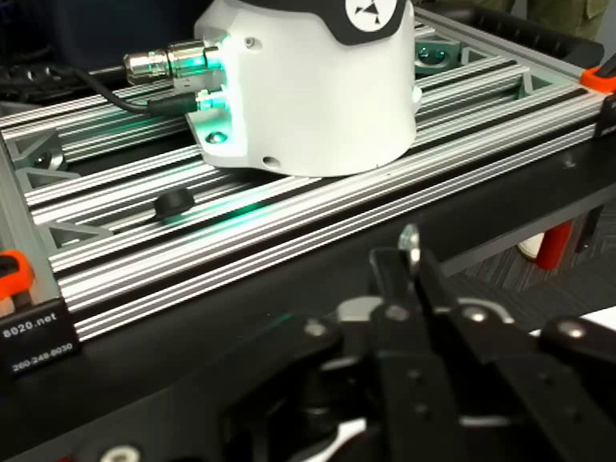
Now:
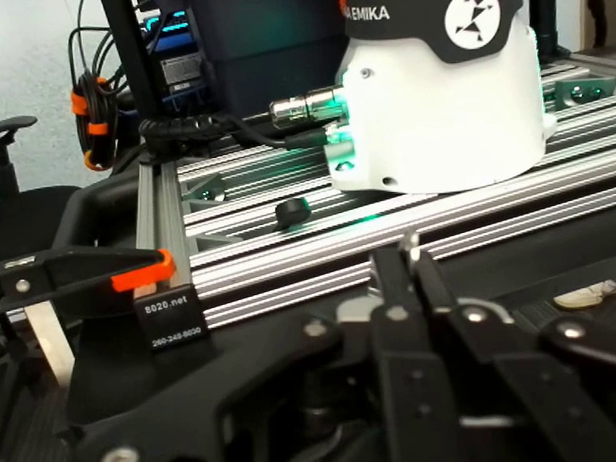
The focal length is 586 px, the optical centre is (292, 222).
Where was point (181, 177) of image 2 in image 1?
[6, 133]
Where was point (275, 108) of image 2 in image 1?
[131, 63]
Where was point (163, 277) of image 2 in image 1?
[21, 289]
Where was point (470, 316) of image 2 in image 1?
on the gripper
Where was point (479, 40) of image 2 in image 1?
[377, 22]
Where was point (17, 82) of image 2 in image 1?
out of view
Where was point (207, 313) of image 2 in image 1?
[78, 325]
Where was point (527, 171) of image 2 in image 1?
[404, 154]
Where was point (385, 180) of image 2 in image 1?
[266, 159]
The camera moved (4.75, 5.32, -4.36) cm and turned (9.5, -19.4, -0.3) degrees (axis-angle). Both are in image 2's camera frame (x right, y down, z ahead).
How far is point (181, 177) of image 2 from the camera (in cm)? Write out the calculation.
In image 1: (6, 133)
Lens distortion: small
Without the rotation = (6, 133) rotated by (-9.5, 19.4, 0.3) degrees = (226, 235)
Parallax in y = 235 − 177 = 58 px
Pixels from centre = 235 − 222 = 13 px
Depth = (focal length × move down − pixels from centre × move ahead) / parallax = (586 × 5.32 − 13 × (-4.36)) / 58 = (3117.52 − (-56.68)) / 58 = 3174.2 / 58 = 54.7 cm
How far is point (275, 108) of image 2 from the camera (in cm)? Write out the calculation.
In image 1: (131, 63)
Lens distortion: small
Without the rotation = (131, 63) rotated by (-9.5, 19.4, 0.3) degrees = (336, 168)
Parallax in x = 336 − 275 = 61 px
Pixels from centre = 336 − 292 = 44 px
Depth = (focal length × move right − pixels from centre × move ahead) / parallax = (586 × 4.75 − 44 × (-4.36)) / 61 = (2783.5 − (-191.84)) / 61 = 2975.34 / 61 = 48.8 cm
